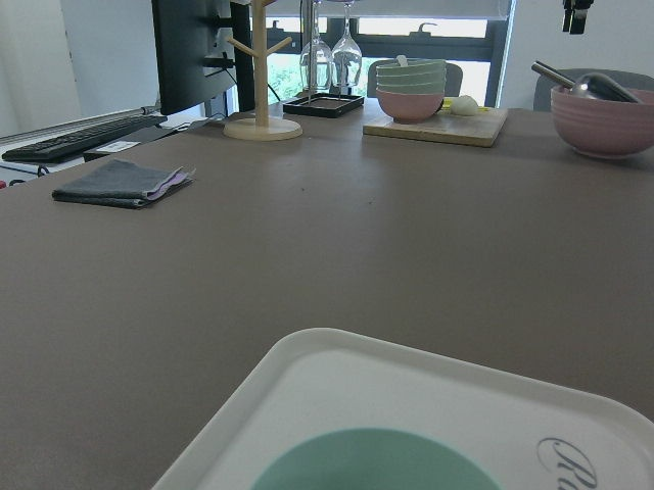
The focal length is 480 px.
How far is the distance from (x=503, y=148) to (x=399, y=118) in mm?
209

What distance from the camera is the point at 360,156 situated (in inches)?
29.30

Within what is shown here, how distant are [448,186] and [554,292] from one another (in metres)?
0.27

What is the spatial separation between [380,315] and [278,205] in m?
0.24

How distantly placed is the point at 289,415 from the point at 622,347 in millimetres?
232

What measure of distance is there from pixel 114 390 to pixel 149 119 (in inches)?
41.50

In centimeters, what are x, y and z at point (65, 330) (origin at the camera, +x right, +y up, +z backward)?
(-18.1, -5.7, -32.8)

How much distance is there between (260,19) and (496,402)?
28.30 inches

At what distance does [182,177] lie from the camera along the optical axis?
604 mm

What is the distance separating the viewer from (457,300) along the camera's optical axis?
1.219 feet

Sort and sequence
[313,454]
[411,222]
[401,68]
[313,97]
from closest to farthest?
1. [313,454]
2. [411,222]
3. [401,68]
4. [313,97]

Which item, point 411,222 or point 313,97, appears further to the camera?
point 313,97

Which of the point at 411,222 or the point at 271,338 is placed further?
the point at 411,222

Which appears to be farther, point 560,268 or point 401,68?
point 401,68

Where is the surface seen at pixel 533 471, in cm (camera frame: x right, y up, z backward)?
(10.0, -10.8, -22.9)

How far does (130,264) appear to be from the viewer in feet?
1.36

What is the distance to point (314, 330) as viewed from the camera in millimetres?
316

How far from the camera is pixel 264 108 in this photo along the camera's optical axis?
870mm

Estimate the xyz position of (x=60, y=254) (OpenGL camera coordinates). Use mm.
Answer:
(-241, -6, -429)

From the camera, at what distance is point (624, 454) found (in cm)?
23.9

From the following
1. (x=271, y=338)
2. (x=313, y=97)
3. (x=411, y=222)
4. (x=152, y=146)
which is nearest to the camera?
(x=271, y=338)

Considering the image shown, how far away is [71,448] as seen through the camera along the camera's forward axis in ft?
0.78

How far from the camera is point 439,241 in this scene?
1.542ft
